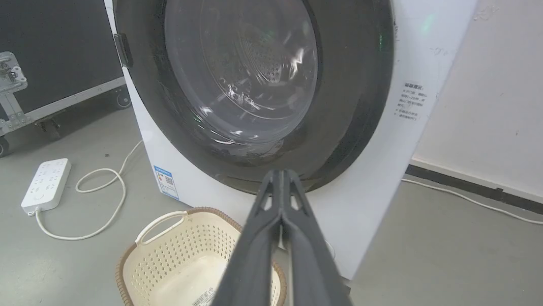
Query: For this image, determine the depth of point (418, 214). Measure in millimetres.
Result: approximately 795 mm
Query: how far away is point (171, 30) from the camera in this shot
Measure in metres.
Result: approximately 0.468 m
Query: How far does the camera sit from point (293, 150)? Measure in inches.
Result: approximately 15.9 in
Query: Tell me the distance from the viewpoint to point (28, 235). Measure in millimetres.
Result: approximately 678 mm
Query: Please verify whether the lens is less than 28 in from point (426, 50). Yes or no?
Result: yes
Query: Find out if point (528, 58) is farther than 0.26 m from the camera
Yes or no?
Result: yes
